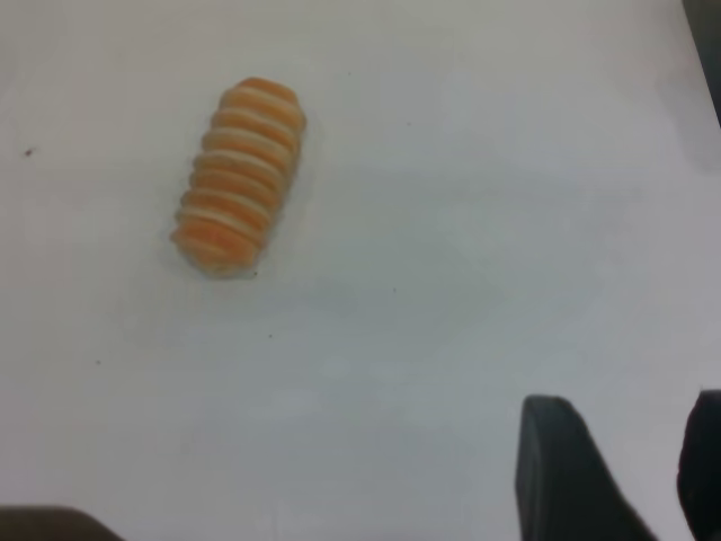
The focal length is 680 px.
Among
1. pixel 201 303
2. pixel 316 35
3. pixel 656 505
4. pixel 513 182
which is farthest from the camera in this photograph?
pixel 316 35

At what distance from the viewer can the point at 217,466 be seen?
404mm

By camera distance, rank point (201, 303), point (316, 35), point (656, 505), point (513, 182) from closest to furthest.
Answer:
point (656, 505), point (201, 303), point (513, 182), point (316, 35)

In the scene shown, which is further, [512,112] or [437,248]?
[512,112]

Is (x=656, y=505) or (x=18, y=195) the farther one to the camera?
(x=18, y=195)

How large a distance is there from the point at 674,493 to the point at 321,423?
21.0 centimetres

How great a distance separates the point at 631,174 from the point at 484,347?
17.7 cm

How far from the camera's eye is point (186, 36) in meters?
0.543

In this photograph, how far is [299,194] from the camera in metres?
0.485

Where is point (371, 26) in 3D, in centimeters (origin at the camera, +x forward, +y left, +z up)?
(55.2, -1.4, 20.0)

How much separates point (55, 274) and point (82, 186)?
6.8 centimetres

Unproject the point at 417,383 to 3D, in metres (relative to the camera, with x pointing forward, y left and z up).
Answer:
(0.428, -0.039, -0.067)

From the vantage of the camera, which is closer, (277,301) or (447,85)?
(277,301)

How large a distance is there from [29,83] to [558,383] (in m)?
0.437

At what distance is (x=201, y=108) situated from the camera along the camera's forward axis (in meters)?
0.514

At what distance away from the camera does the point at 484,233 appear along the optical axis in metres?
0.474

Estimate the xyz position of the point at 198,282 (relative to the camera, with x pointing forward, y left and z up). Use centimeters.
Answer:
(45.4, 10.3, -0.4)

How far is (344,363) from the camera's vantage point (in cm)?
43.2

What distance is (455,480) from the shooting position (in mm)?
403

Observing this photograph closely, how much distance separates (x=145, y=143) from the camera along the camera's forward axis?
0.499 meters

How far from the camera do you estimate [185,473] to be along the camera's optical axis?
402 millimetres

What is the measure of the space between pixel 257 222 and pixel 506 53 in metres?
0.254

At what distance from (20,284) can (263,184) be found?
171 millimetres
